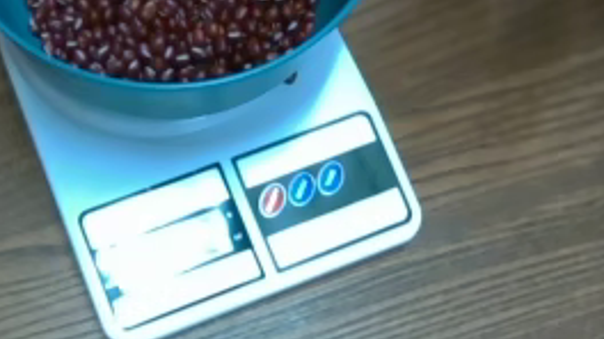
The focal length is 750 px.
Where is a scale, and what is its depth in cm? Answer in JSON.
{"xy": [225, 205], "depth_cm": 33.1}
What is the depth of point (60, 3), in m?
0.322
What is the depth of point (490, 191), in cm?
35.6
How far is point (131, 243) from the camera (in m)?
0.326
